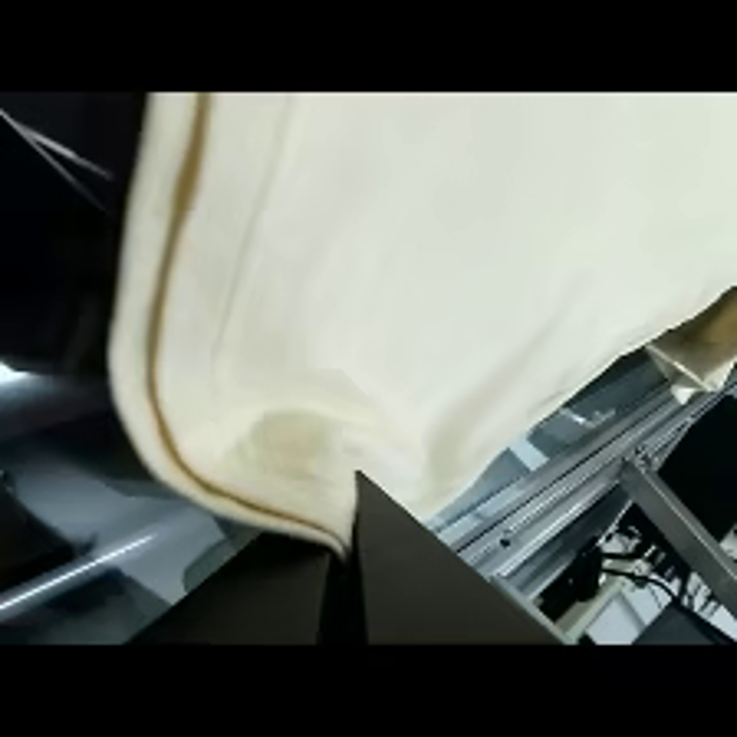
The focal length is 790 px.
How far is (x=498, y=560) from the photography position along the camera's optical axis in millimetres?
434

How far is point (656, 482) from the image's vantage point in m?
0.52

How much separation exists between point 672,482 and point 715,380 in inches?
8.62

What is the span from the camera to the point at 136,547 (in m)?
0.19

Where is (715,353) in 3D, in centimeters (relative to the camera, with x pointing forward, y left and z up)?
(45.6, -21.5, 1.6)

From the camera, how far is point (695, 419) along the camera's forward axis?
0.63m

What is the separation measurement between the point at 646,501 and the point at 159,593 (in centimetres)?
38.9

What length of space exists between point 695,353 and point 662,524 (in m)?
0.11

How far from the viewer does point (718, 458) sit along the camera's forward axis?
2.067ft

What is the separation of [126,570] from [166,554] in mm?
11

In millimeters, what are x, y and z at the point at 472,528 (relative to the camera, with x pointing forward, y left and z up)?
(400, -65, -75)

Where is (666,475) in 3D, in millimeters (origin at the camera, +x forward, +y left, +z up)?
(656, -268, -78)

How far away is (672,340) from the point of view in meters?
0.46

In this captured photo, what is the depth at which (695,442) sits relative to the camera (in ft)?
2.10

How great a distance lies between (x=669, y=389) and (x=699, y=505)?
16.6cm

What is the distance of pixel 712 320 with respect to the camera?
45.6 cm

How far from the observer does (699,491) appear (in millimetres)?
640
